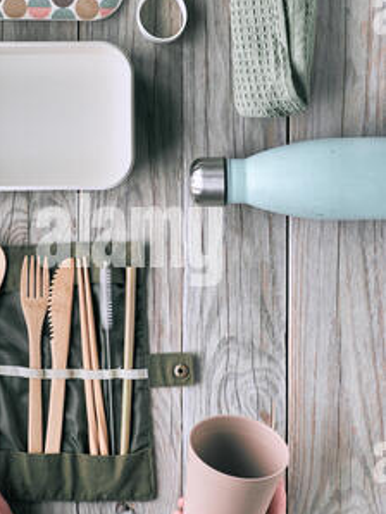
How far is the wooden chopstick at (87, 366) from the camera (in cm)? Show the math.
Edge pixels: (79, 260), (94, 455)
Actual size across the view ≈ 25.7 cm
Size in the image = √((94 − 79)² + (455 − 260)²) = 196 px
Focal length ≈ 690 px
Depth = focal length × actual size ÷ size in the image = 690 × 25.7 ÷ 196 = 90.5 cm
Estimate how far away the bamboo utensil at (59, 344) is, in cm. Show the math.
Edge pixels: (64, 260), (49, 454)
Actual size across the view ≈ 25.6 cm
Size in the image = √((64 − 49)² + (454 − 260)²) = 195 px
Depth = focal length × actual size ÷ size in the image = 690 × 25.6 ÷ 195 = 90.6 cm
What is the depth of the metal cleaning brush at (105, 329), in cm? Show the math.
Edge pixels: (109, 264), (110, 453)
Actual size across the view ≈ 24.8 cm
Size in the image = √((110 − 109)² + (453 − 264)²) = 189 px
Depth = focal length × actual size ÷ size in the image = 690 × 24.8 ÷ 189 = 90.5 cm
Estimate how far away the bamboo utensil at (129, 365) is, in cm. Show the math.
Edge pixels: (131, 266), (125, 455)
Actual size across the view ≈ 24.9 cm
Size in the image = √((131 − 125)² + (455 − 266)²) = 189 px
Depth = focal length × actual size ÷ size in the image = 690 × 24.9 ÷ 189 = 90.9 cm
